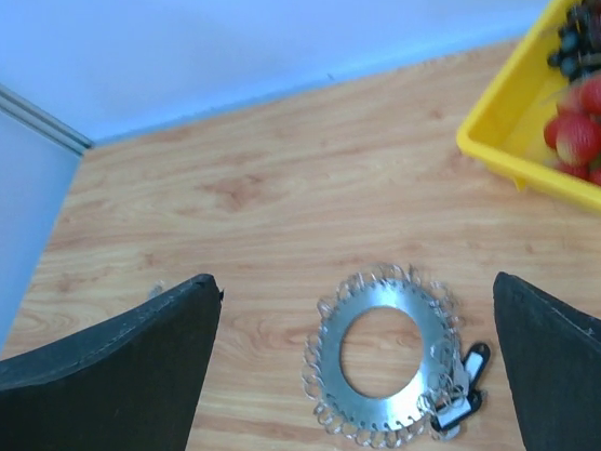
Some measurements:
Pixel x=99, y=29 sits 26.6 in from the camera.
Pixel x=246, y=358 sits 20.3 in from the camera.
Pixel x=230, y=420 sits 19.5 in from the camera.
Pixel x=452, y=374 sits 15.1 in from the camera.
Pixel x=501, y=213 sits 16.7 in from the camera.
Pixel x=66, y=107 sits 34.5 in from the camera.
